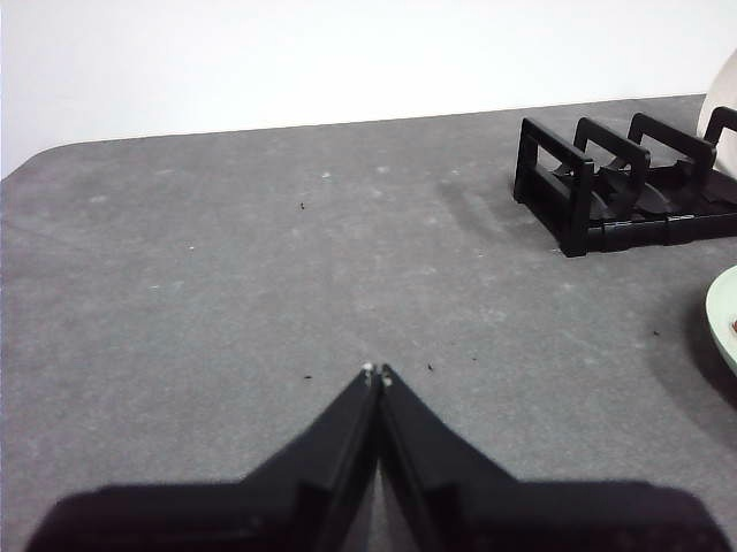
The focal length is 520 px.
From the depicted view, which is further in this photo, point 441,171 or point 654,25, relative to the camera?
point 654,25

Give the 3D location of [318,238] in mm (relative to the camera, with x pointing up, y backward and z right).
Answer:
(33, -453, -51)

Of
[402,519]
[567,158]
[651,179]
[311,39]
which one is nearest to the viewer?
[402,519]

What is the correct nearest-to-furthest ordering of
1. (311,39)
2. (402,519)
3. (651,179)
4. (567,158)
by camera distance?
1. (402,519)
2. (567,158)
3. (651,179)
4. (311,39)

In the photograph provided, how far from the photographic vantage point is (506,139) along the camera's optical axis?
66.2 cm

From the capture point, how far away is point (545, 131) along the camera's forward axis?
44.5cm

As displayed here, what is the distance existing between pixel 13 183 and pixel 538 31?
690 mm

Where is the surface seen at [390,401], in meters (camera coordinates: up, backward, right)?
(-0.026, -0.108, 0.003)

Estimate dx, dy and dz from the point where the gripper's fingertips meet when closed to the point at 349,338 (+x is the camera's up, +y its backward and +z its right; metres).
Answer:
(-0.013, -0.203, -0.018)

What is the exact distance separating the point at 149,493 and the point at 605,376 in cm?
28.9

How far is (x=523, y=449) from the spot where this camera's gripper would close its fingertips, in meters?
0.156

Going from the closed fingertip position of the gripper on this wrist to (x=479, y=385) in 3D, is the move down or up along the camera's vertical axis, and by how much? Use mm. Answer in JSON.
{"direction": "down", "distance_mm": 35}

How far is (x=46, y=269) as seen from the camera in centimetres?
42.4

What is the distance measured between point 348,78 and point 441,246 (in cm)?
39.3

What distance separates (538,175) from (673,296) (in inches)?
6.25

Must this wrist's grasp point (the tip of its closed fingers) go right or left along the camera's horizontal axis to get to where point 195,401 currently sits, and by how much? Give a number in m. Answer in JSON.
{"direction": "left", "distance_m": 0.101}

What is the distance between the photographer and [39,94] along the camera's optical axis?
2.207 feet

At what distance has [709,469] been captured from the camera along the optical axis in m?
0.244

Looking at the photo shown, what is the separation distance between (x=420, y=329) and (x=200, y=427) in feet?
0.474

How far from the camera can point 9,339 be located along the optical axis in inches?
13.63

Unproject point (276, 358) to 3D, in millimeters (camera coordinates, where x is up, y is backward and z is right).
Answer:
(-50, -321, -62)

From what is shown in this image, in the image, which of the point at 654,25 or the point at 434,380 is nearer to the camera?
the point at 434,380

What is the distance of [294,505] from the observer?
5.4cm

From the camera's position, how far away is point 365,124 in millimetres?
739

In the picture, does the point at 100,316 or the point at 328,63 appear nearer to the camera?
the point at 100,316

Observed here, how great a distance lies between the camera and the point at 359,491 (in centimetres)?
10.1

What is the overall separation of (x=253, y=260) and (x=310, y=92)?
1.265 ft
